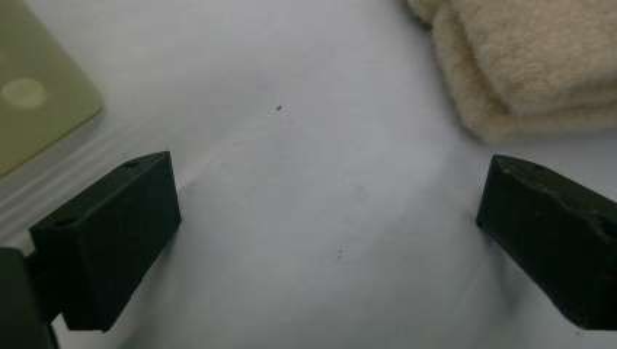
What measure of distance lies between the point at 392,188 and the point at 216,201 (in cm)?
5.6

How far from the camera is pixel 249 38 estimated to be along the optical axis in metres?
0.125

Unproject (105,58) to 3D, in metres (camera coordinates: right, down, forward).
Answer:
(-0.077, -0.044, 0.119)

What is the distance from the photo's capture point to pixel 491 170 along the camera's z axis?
8.0cm

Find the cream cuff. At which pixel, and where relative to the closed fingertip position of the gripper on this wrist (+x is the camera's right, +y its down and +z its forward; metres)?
(524, 66), offset (0.050, -0.032, -0.025)

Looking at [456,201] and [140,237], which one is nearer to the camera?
[140,237]

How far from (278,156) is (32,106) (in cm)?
7.2

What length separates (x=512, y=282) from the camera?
90 mm

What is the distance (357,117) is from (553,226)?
6.6 cm

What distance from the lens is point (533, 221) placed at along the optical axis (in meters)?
0.068

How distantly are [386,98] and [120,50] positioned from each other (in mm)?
104

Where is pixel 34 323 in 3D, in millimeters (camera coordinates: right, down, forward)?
(-39, 21, 45)

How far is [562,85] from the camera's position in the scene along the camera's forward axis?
0.084 metres

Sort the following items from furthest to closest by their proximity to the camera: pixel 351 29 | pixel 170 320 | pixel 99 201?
pixel 351 29 > pixel 170 320 > pixel 99 201

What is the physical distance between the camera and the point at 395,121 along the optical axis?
11.2 centimetres

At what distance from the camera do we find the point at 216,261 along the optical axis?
0.091 meters

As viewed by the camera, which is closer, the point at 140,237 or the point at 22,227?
the point at 140,237

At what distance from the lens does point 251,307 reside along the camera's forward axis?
86 mm
